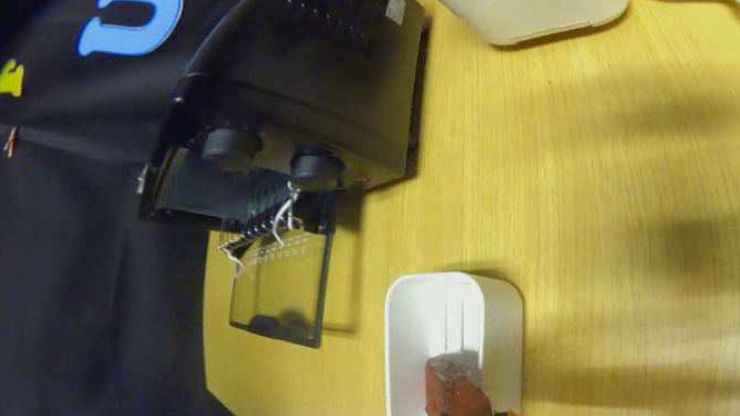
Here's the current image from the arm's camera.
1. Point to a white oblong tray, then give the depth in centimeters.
(416, 324), 21.9 centimeters
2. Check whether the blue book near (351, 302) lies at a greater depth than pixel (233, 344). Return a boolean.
No blue book visible.
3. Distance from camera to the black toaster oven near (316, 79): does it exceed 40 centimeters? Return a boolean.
False
